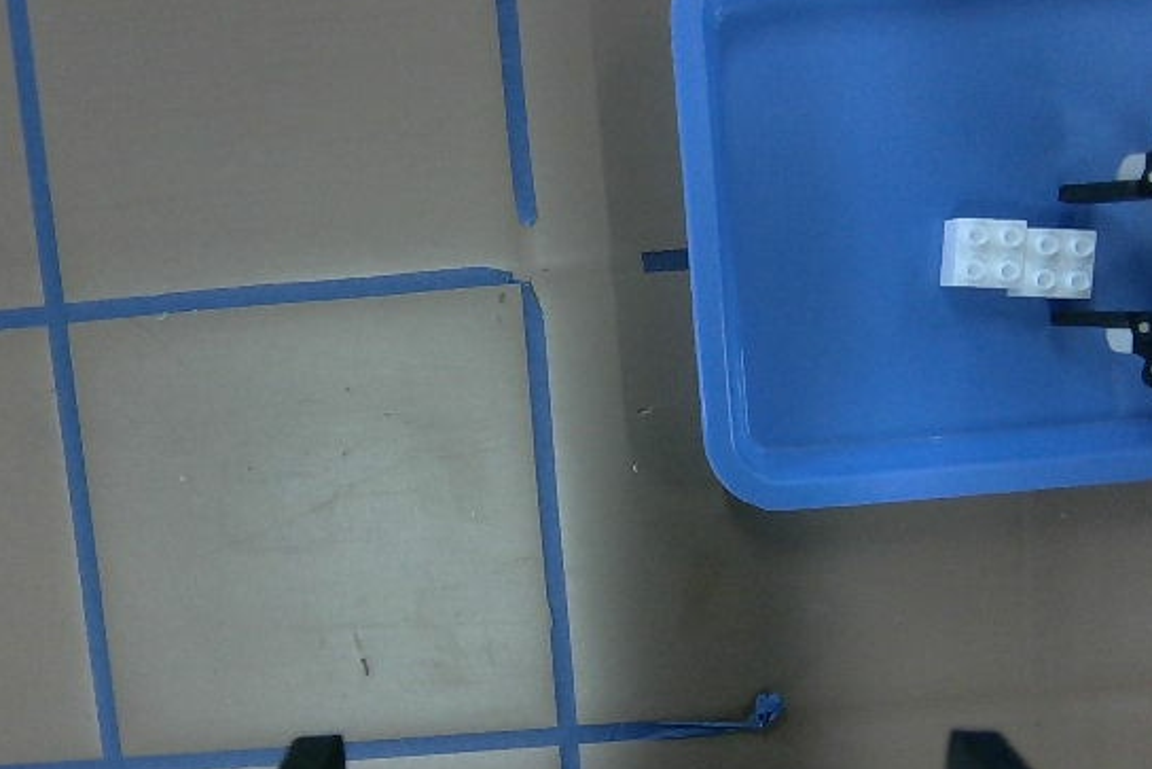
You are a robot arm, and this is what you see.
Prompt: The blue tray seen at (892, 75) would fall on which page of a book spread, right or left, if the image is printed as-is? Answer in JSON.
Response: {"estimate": "right"}

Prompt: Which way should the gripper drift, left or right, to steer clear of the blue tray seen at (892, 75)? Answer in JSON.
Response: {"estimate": "left"}

